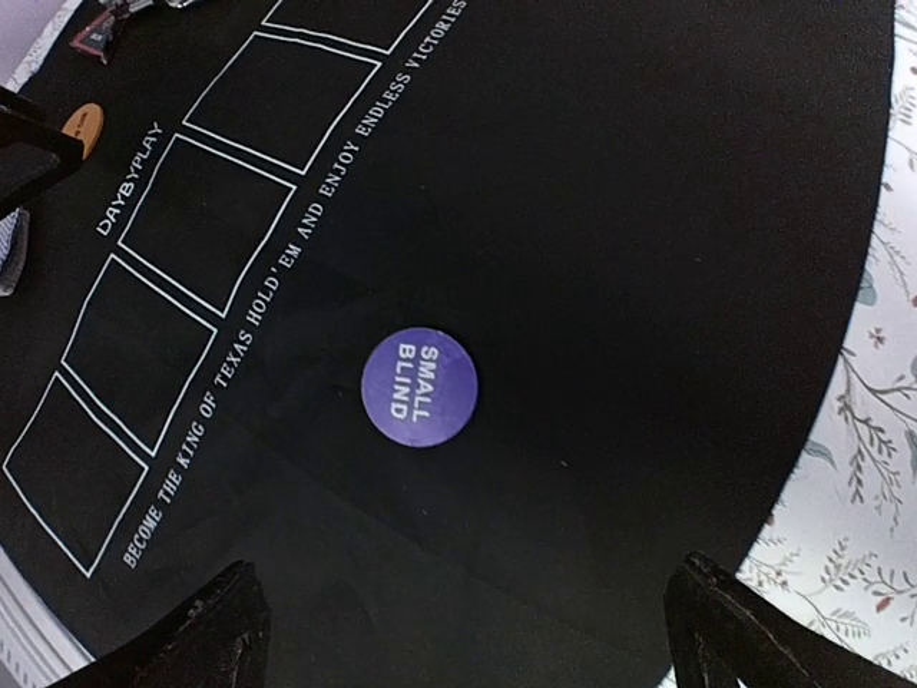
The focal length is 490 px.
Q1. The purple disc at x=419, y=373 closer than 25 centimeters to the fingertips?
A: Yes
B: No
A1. A

